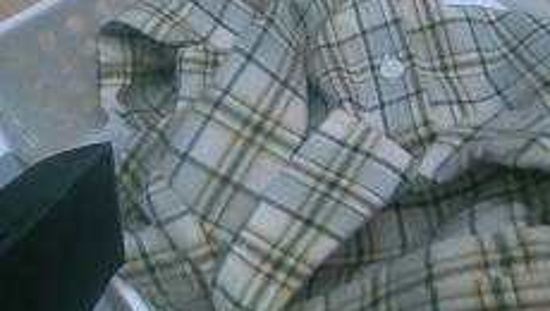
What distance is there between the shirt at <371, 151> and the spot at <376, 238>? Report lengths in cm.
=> 3.5 cm or so.
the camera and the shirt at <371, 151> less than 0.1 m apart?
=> No
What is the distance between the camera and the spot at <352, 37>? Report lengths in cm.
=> That's 23.1 cm.
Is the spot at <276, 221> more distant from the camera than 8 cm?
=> Yes
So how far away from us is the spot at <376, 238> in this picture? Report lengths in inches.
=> Depth: 7.7 in.
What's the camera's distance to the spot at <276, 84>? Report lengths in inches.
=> It's about 7.9 in away.
